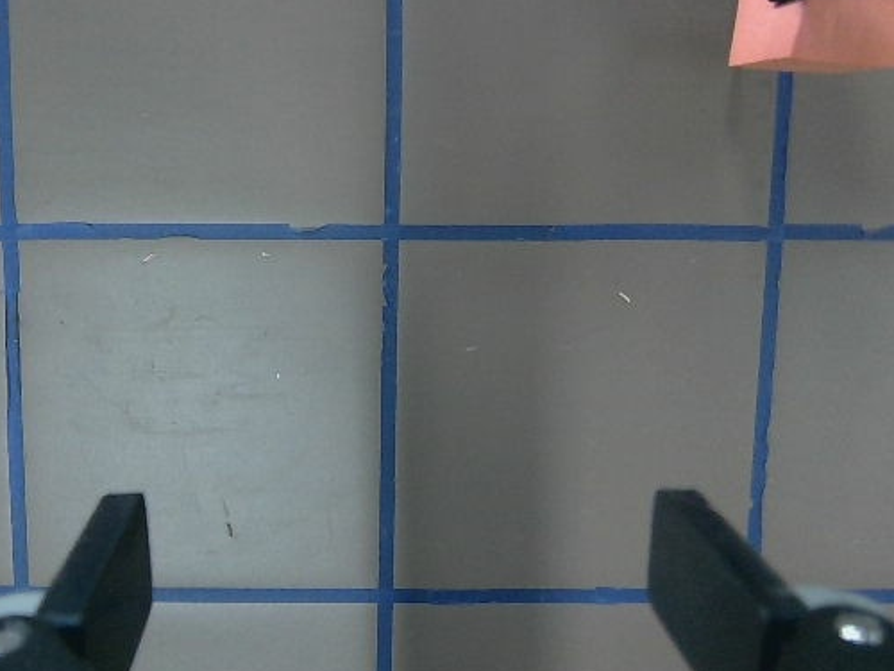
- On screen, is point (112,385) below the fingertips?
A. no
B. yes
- A.
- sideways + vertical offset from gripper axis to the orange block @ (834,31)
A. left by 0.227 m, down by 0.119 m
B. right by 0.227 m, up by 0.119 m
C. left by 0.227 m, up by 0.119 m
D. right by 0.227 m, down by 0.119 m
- B.
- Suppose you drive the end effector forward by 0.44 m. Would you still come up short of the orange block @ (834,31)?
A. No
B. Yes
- A.
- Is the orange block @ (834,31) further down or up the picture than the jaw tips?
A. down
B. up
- B.
